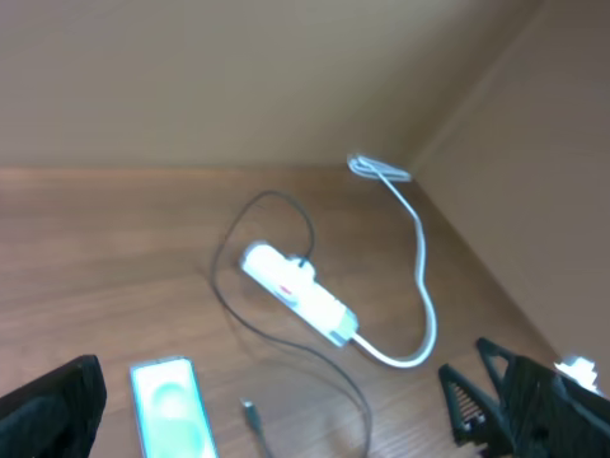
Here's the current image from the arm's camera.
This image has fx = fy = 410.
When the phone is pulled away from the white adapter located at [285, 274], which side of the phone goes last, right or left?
Right.
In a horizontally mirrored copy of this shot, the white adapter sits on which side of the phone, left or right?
Left.
